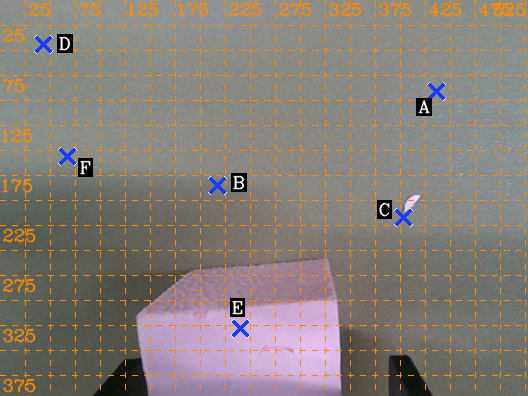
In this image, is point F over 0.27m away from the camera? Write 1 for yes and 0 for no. 0
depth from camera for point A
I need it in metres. around 0.164m
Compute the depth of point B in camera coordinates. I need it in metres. around 0.178m
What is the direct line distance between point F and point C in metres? around 0.147m
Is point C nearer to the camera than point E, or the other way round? point E
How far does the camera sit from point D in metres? around 0.183m
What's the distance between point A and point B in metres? around 0.098m
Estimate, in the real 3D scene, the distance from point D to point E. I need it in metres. around 0.149m
